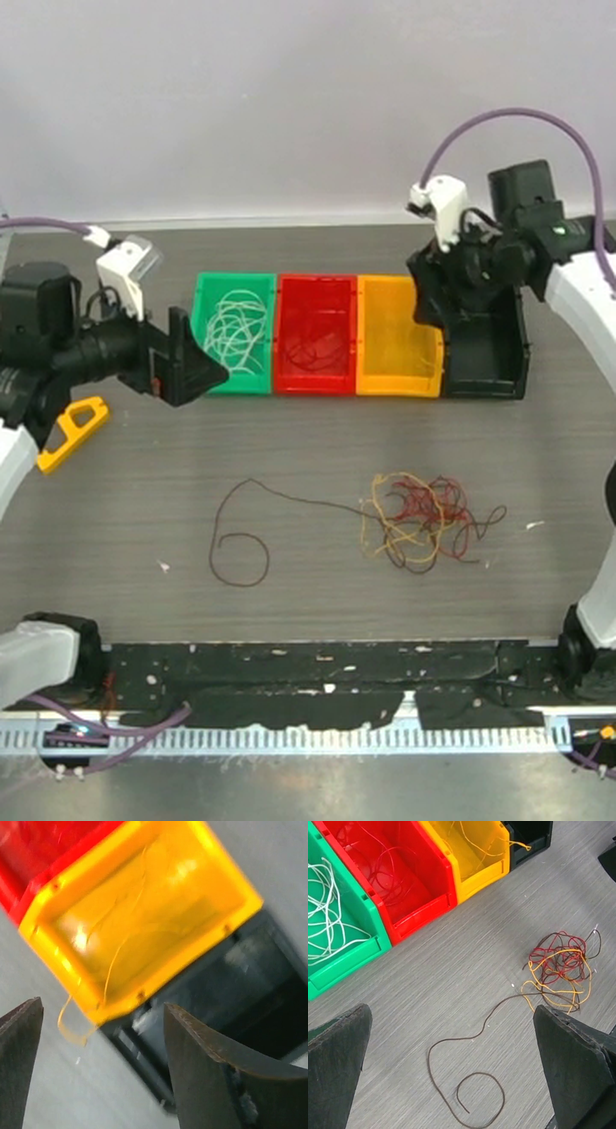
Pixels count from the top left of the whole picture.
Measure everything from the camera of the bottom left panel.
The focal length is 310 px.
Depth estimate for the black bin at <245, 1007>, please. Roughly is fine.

Roughly 348 millimeters

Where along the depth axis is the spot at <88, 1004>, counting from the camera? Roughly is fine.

Roughly 287 millimeters

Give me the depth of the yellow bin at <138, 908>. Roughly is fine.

Roughly 323 millimeters

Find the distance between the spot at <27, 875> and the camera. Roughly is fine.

Roughly 305 millimeters

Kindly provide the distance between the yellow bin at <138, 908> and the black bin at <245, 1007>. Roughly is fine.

Roughly 156 millimeters

